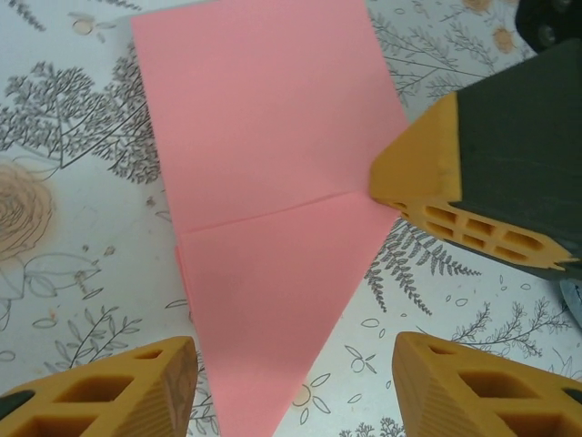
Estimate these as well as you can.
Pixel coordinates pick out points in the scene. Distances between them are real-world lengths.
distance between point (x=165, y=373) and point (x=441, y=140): 9.5 cm
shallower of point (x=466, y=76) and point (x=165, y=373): point (x=165, y=373)
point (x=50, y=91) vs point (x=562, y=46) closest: point (x=562, y=46)
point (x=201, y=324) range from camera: 13.2 cm
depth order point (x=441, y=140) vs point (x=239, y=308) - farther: point (x=239, y=308)
